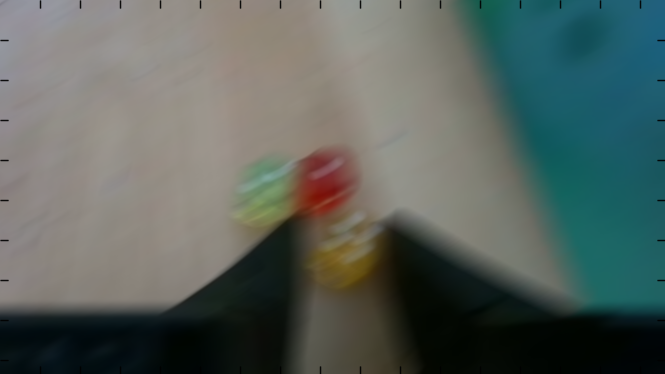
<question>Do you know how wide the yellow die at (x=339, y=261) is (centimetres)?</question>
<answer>Edge to edge, the yellow die at (x=339, y=261) spans 1.4 cm.</answer>
